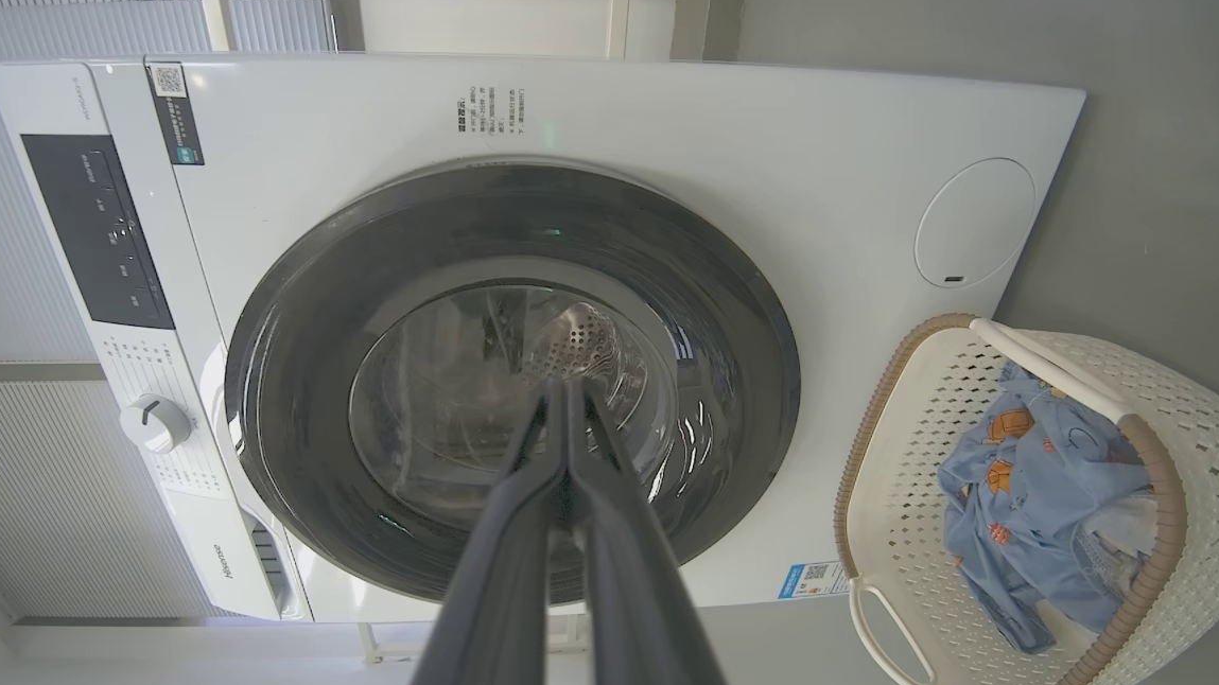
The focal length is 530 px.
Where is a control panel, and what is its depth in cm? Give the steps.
Location: (99, 233)
Endpoints: (65, 135), (129, 326)
Apparent span = √((129 − 65)² + (326 − 135)²) = 201 px
Real span ≈ 14.6 cm
Depth = focal length × real span / apparent span = 530 × 14.6 / 201 = 38.5 cm
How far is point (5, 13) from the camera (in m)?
1.039
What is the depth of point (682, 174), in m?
0.366
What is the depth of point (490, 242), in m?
0.348
